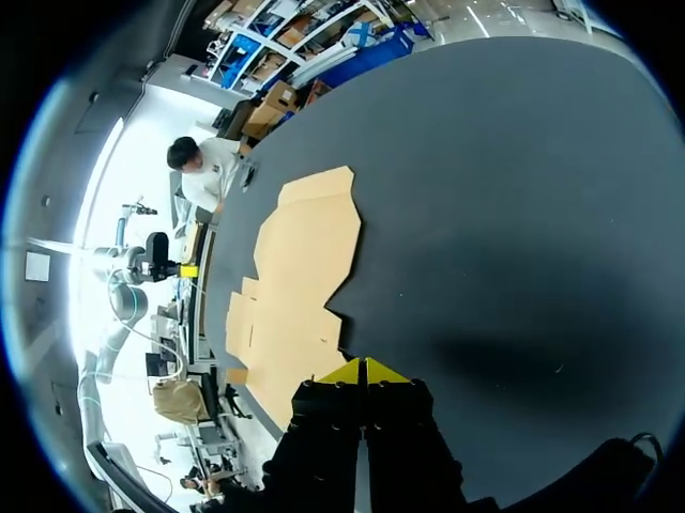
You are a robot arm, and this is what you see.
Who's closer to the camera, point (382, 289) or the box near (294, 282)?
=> point (382, 289)
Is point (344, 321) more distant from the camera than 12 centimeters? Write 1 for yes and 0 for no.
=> 1
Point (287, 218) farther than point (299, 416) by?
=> 28.7 centimeters
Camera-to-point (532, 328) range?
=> 12.2 centimeters
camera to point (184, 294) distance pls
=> 125.4 centimeters
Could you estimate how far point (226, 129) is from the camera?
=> 159.4 centimeters
